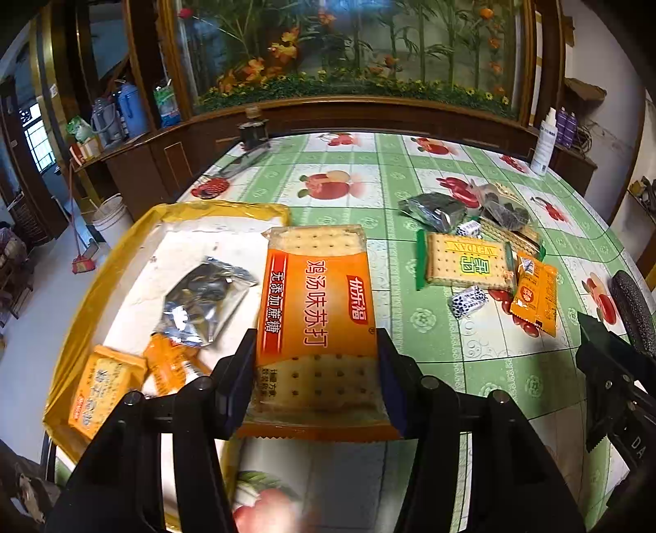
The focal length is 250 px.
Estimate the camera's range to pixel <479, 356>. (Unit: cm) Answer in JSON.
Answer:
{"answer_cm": 16.3}
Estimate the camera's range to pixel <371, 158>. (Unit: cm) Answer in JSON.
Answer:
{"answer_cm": 40.8}
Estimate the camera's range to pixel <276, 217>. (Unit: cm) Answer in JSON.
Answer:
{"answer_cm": 26.2}
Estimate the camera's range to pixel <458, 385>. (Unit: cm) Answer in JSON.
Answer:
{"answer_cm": 15.2}
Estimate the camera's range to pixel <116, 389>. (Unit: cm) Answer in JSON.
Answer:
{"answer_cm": 14.0}
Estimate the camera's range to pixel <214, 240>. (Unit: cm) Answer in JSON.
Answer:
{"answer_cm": 27.6}
